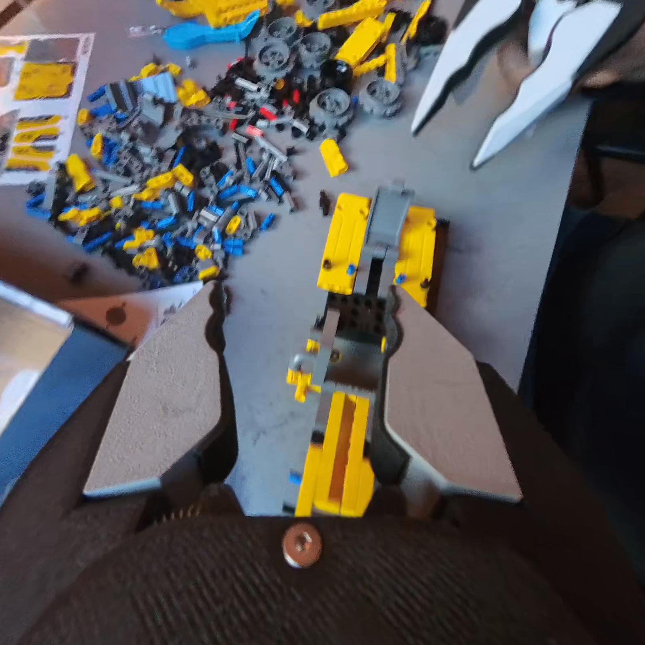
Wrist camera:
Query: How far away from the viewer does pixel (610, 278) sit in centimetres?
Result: 27.9cm
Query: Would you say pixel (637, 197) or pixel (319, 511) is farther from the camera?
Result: pixel (637, 197)
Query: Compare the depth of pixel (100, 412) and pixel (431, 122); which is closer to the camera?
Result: pixel (100, 412)
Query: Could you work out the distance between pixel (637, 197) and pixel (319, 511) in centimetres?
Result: 148.1cm
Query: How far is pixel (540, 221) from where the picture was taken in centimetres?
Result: 27.7cm
